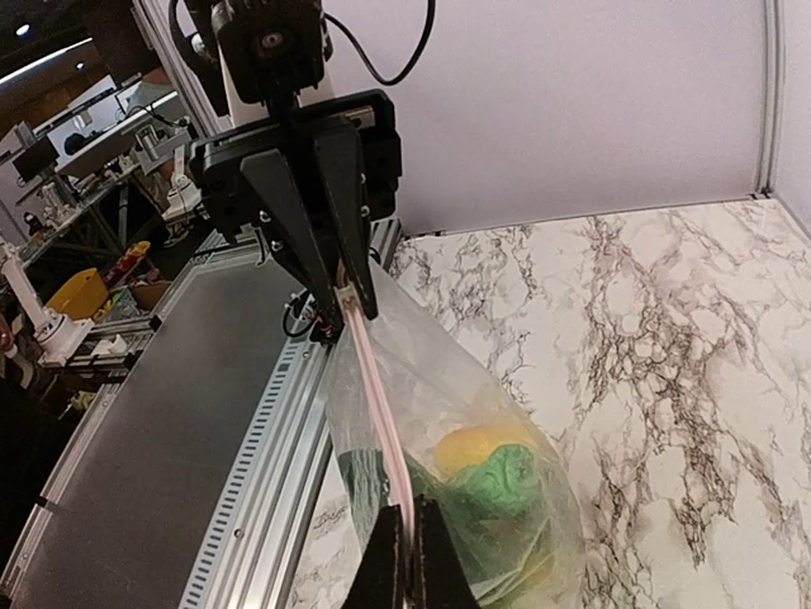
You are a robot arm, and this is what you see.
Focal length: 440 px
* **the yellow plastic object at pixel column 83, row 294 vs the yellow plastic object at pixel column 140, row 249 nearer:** the yellow plastic object at pixel column 83, row 294
